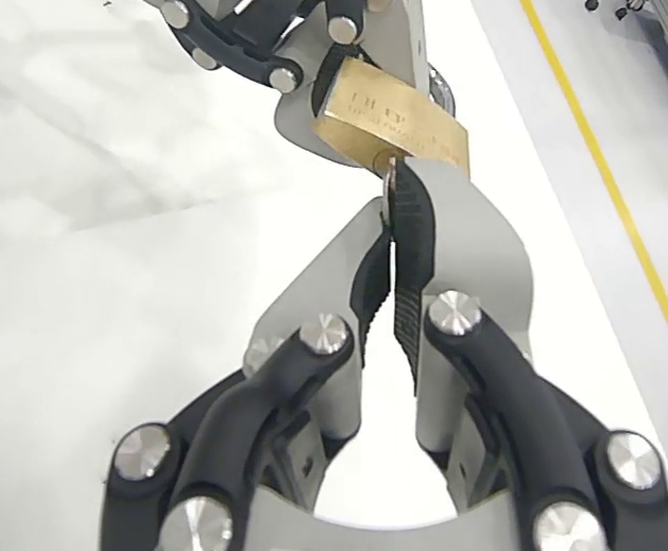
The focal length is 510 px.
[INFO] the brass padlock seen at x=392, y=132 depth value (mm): 138
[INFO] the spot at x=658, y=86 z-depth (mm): 2513
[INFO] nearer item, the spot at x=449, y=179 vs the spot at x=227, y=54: spot at x=449, y=179
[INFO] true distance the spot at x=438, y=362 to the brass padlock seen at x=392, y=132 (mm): 75
